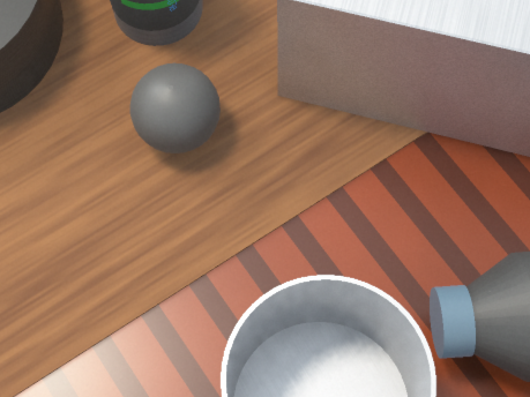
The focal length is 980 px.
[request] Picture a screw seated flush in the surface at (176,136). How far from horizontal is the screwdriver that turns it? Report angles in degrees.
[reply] 24 degrees
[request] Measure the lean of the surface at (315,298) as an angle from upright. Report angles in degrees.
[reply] 0 degrees
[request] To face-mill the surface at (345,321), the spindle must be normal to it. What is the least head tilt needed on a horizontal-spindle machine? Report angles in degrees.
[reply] 1 degree
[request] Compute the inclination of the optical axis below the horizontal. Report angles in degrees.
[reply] 69 degrees
